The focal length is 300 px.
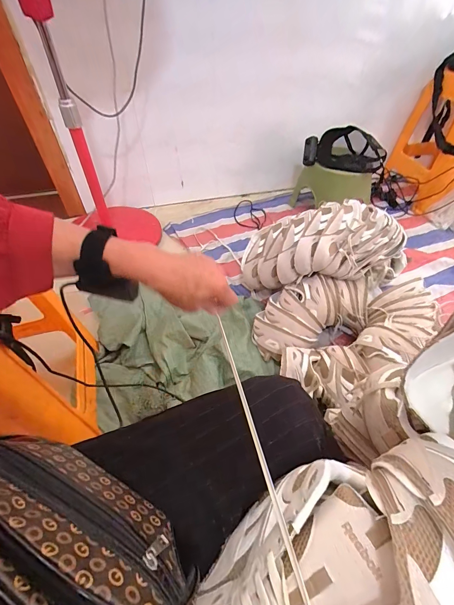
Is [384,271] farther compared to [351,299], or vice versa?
[384,271]

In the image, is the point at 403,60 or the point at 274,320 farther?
the point at 403,60

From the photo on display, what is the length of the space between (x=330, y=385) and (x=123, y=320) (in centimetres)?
65.3

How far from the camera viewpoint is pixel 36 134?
65.61 inches

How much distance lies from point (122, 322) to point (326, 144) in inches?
40.04

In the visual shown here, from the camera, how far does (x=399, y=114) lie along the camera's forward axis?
1.291m

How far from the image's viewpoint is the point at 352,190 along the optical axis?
126.5 centimetres

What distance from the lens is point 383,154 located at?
1.142 m

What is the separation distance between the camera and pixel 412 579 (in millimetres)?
201

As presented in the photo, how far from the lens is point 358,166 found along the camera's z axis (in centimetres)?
116.9

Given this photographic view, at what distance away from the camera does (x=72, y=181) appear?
1.597 metres

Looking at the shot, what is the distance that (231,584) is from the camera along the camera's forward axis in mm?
269

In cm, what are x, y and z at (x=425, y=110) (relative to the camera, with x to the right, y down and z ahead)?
(87.6, -85.0, 132.8)

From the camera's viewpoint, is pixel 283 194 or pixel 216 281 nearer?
pixel 216 281

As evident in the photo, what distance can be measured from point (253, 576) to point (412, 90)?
1.639 metres

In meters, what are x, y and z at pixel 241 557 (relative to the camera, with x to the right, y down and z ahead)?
(0.014, 0.239, 0.282)

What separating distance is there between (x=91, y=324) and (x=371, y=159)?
47.50 inches

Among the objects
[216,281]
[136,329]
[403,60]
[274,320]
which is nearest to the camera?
[216,281]

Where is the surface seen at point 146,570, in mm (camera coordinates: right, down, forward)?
(-55, 182, 204)

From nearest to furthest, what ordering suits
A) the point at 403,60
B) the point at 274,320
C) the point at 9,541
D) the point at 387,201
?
the point at 9,541, the point at 274,320, the point at 403,60, the point at 387,201

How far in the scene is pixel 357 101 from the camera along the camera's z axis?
1204mm

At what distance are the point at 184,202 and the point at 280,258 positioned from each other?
1.033m

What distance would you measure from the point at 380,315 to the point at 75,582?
0.815 meters
